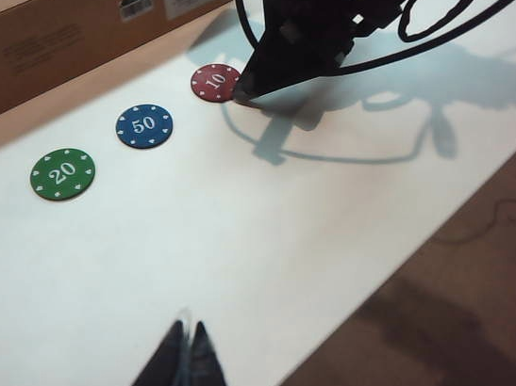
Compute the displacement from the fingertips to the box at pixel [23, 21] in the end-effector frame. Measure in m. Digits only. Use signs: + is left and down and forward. [0.121, -0.029, 0.213]
